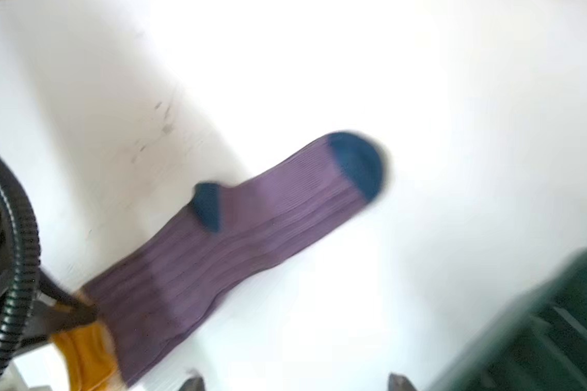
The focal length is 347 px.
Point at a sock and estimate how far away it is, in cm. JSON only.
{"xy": [242, 243], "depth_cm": 30.7}
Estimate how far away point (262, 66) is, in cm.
38.3
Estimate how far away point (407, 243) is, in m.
0.293
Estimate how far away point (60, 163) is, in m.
0.361
